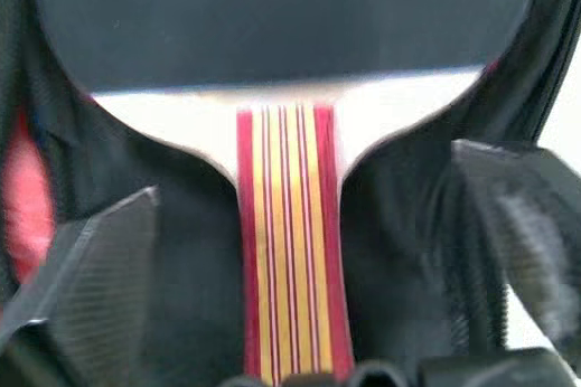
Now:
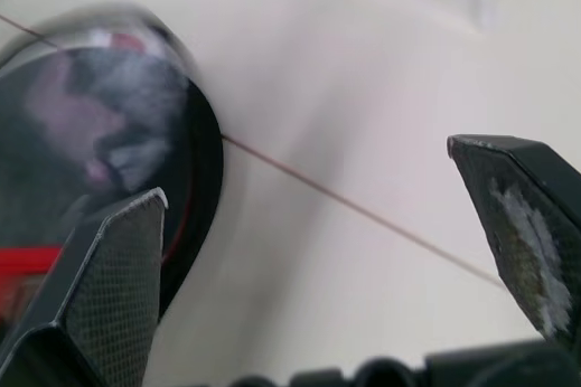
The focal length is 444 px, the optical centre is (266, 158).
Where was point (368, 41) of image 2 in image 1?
out of view
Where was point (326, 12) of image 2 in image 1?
out of view
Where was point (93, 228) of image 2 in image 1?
on the gripper
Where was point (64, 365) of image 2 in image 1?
on the gripper
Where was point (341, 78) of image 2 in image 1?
out of view
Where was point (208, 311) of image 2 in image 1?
out of view
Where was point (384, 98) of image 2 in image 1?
out of view
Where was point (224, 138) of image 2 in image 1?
out of view
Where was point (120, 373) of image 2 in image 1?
on the gripper
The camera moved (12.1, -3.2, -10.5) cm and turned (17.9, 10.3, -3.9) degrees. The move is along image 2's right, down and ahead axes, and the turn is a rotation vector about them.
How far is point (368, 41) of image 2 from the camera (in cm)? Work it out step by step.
Match in image 1: out of view, so can't triangulate
Depth ≈ 35.5 cm
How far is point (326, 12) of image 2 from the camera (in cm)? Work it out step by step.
Match in image 1: out of view, so can't triangulate
Depth ≈ 35.7 cm
